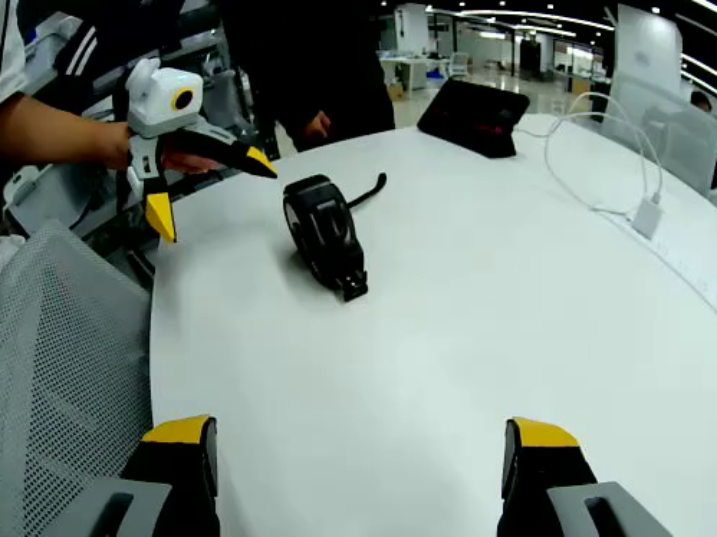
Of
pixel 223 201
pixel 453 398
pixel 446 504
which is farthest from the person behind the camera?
pixel 223 201

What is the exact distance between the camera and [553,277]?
0.834 feet

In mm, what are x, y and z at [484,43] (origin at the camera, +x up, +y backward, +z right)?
(4139, -4100, 2300)

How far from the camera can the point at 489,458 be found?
149 mm

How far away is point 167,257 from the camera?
353mm

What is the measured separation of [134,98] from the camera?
20.6 centimetres

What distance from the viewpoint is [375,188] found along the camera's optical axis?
39.8 cm

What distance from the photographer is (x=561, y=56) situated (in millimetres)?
3678

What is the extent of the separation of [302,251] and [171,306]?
6.18 inches

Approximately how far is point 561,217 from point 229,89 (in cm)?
117.3

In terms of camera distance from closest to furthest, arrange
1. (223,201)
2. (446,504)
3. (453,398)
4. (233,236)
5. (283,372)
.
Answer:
(446,504), (453,398), (283,372), (233,236), (223,201)

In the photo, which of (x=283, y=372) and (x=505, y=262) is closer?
(x=283, y=372)

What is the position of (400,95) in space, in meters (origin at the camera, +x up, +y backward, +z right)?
(2.403, -3.709, 0.570)

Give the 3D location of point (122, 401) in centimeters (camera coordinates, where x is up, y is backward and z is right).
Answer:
(-11.6, -18.8, -20.7)

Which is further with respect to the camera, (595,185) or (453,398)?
(595,185)

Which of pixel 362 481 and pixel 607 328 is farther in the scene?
pixel 607 328

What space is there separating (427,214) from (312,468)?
0.292 metres

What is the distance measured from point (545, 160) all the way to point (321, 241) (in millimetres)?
481

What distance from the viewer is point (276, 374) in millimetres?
213

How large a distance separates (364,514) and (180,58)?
8.126 feet

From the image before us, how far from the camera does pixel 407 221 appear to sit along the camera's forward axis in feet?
1.129

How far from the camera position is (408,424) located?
17.5 centimetres

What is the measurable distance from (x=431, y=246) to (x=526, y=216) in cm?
14.3
